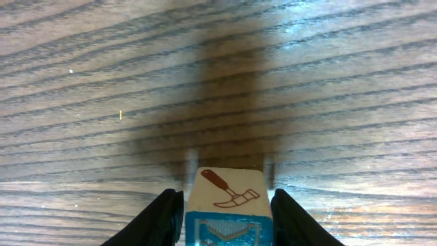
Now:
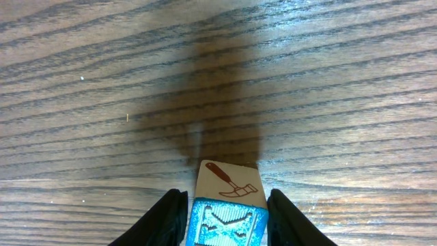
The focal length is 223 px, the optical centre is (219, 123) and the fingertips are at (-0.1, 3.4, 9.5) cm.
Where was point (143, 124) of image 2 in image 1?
[138, 121]
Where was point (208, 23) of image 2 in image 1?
[208, 6]
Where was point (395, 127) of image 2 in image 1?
[427, 125]
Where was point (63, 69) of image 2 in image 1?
[51, 61]
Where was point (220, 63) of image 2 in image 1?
[221, 52]
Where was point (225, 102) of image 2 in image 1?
[228, 97]
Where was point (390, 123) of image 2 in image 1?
[421, 120]
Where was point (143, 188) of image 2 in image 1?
[139, 193]
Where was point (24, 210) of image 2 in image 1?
[15, 214]
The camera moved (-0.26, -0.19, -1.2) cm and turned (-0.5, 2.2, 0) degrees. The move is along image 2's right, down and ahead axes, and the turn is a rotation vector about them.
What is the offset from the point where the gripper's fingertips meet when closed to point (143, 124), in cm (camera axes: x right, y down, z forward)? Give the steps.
Match in image 1: (138, 121)
Lens distortion: small
With the camera's turn undone = (138, 121) rotated by (0.5, -2.2, 0) degrees = (128, 119)
Disparity in x = 128 − 143 = -15 px
Pixels from centre = 128 − 219 = -91 px
Depth = (focal length × move right − pixels from centre × move ahead) ÷ disparity = (223 × (-0.26) − (-91) × (-1.2)) ÷ (-15) = (-57.98 − 109.2) ÷ (-15) = -167.18 ÷ (-15) = 11.1 cm
Right of the camera = (x − centre x) × depth ÷ focal length = (143 − 219) × 11.1 ÷ 223 = -3.8 cm
Down from the camera = (y − centre y) × depth ÷ focal length = (124 − 123) × 11.1 ÷ 223 = 0.0 cm
From the fingertips = (right, down, depth) − fingertips = (-3.8, 0.0, 11.1) − (-0.1, 3.4, 9.5) = (-3.7, -3.4, 1.6) cm
Between the fingers? no
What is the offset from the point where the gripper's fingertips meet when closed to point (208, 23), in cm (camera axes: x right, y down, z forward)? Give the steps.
Match in image 1: (208, 6)
Lens distortion: small
With the camera's turn undone = (208, 6) rotated by (0.5, -2.2, 0) degrees = (199, 3)
Disparity in y = 3 − 23 = -20 px
Pixels from centre = 3 − 123 = -120 px
Depth = (focal length × move down − pixels from centre × move ahead) ÷ disparity = (223 × (-0.19) − (-120) × (-1.2)) ÷ (-20) = (-42.37 − 144) ÷ (-20) = -186.37 ÷ (-20) = 9.3 cm
Right of the camera = (x − centre x) × depth ÷ focal length = (208 − 219) × 9.3 ÷ 223 = -0.5 cm
Down from the camera = (y − centre y) × depth ÷ focal length = (23 − 123) × 9.3 ÷ 223 = -4.2 cm
From the fingertips = (right, down, depth) − fingertips = (-0.5, -4.2, 9.3) − (-0.1, 3.4, 9.5) = (-0.4, -7.6, -0.2) cm
Between the fingers? no
